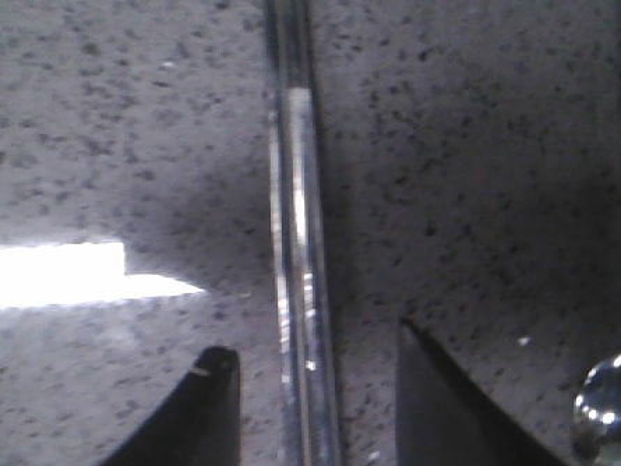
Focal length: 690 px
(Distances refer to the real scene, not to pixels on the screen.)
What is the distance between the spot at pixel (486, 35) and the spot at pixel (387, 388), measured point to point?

roughly 8.8 centimeters

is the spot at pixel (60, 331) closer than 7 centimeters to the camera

no

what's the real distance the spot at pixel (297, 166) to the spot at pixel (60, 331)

roughly 7.1 centimeters

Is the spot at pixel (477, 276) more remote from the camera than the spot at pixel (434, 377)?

yes

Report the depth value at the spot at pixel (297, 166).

roughly 16.2 centimeters

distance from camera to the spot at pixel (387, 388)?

roughly 17.3 centimeters

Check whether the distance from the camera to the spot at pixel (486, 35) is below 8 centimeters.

no

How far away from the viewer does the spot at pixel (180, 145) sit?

roughly 16.1 centimeters

